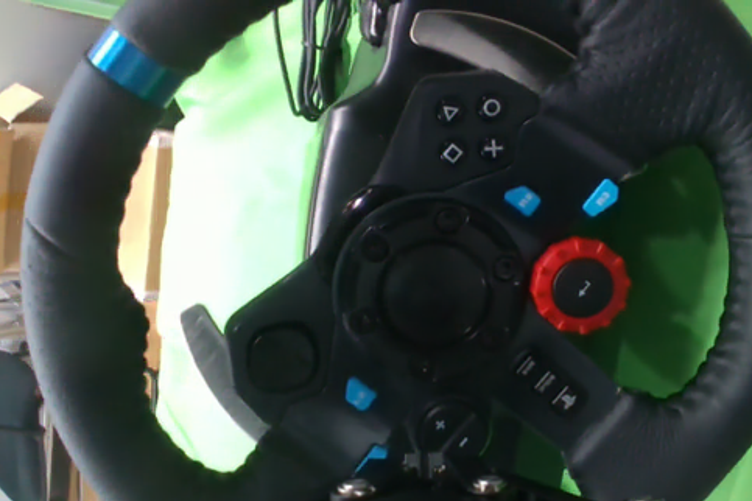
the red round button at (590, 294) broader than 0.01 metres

yes

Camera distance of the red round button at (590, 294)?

roughly 0.260 metres

